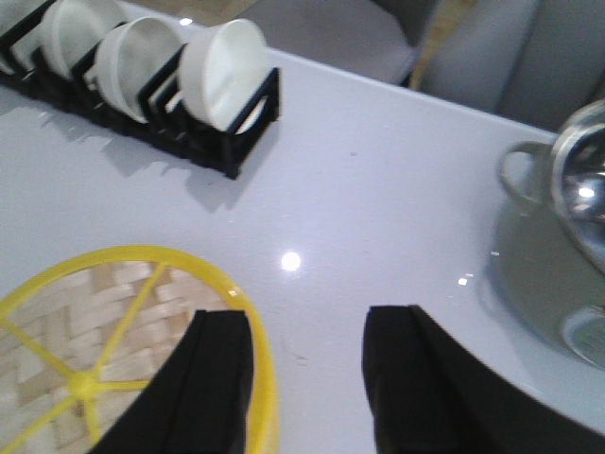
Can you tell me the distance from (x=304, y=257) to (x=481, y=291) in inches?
7.46

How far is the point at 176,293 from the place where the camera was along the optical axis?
328 mm

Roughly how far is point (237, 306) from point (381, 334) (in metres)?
0.243

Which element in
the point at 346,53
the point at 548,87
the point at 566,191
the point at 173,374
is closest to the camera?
the point at 173,374

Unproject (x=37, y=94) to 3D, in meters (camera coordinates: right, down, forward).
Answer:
(-0.347, -0.161, 0.622)

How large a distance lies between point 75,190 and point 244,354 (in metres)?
0.522

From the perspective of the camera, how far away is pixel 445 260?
1.675 ft

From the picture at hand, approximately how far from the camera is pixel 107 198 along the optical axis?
54.6cm

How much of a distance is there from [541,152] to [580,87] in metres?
0.344

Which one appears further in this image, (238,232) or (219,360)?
(238,232)

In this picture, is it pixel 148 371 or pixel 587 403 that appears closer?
pixel 148 371

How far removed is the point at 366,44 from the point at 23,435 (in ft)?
3.475

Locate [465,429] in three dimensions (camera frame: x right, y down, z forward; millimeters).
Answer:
(26, 34, 74)

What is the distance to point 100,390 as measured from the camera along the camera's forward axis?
0.928ft

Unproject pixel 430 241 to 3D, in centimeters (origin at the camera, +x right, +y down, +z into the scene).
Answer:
(14.7, 2.9, 52.3)

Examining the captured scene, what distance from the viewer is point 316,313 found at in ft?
1.558

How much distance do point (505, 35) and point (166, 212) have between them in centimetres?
51.4

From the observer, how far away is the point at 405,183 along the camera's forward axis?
22.22 inches

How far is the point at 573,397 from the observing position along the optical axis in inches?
17.26

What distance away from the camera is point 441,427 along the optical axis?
7.8cm

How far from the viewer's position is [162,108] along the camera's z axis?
0.528m

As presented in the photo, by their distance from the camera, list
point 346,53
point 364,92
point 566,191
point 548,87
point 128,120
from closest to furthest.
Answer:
1. point 566,191
2. point 128,120
3. point 364,92
4. point 548,87
5. point 346,53

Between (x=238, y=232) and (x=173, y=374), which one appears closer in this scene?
(x=173, y=374)
